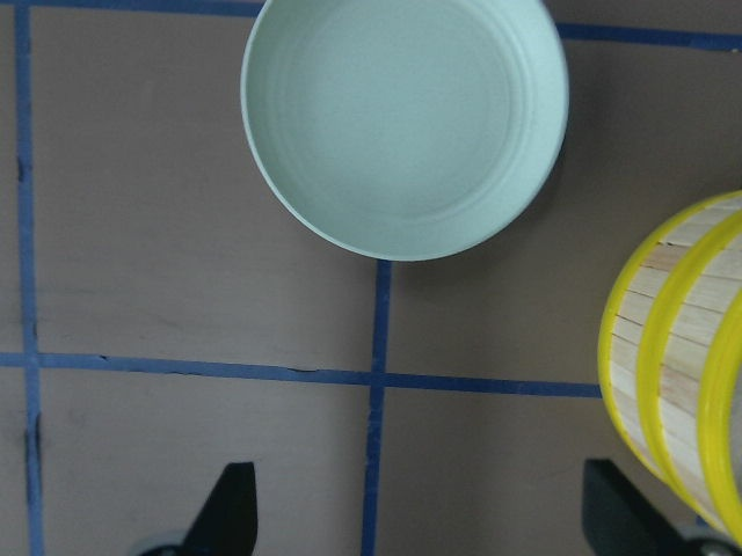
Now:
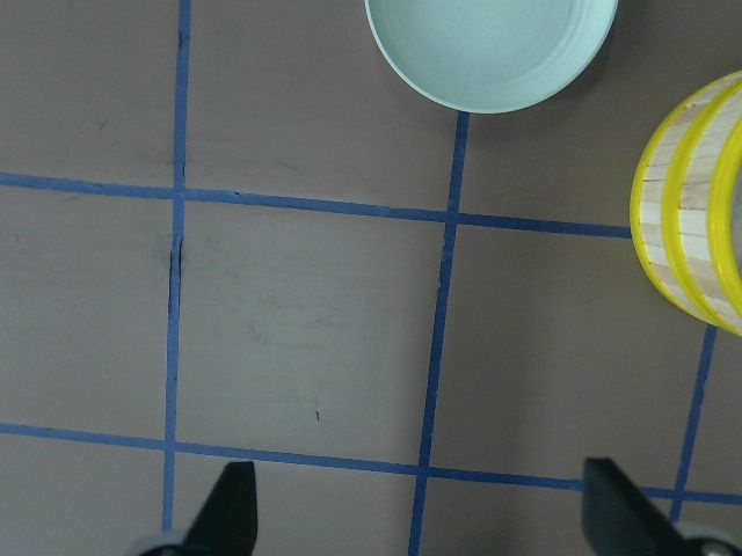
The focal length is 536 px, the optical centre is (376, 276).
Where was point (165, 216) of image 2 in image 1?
[15, 387]
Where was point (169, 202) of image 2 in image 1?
[20, 370]
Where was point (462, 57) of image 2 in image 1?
[378, 185]
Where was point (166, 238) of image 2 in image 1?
[19, 414]
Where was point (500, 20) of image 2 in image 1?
[423, 138]
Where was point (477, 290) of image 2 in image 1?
[413, 466]
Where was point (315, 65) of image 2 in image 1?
[195, 198]
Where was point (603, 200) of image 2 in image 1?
[565, 352]
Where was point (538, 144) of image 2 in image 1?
[480, 286]
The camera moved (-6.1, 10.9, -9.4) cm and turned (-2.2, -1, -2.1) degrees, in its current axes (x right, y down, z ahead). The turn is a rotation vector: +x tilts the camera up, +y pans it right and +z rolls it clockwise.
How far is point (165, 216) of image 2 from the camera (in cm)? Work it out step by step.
In image 1: (15, 387)
Lens distortion: small
Corrected for the turn = (15, 387) rotated by (2.2, 1, 2.1) degrees = (27, 352)
Disparity in x = 27 − 165 = -138 px
Pixels from centre = 27 − 376 = -349 px
Depth = (focal length × move right − pixels from centre × move ahead) / disparity = (536 × (-6.1) − (-349) × (-9.4)) / (-138) = (-3269.6 − 3280.6) / (-138) = -6550.2 / (-138) = 47.5 cm
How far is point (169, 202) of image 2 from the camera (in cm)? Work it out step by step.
In image 1: (20, 370)
Lens distortion: small
Corrected for the turn = (20, 370) rotated by (2.2, 1, 2.1) degrees = (32, 335)
Disparity in x = 32 − 169 = -137 px
Pixels from centre = 32 − 376 = -344 px
Depth = (focal length × move right − pixels from centre × move ahead) / disparity = (536 × (-6.1) − (-344) × (-9.4)) / (-137) = (-3269.6 − 3233.6) / (-137) = -6503.2 / (-137) = 47.5 cm
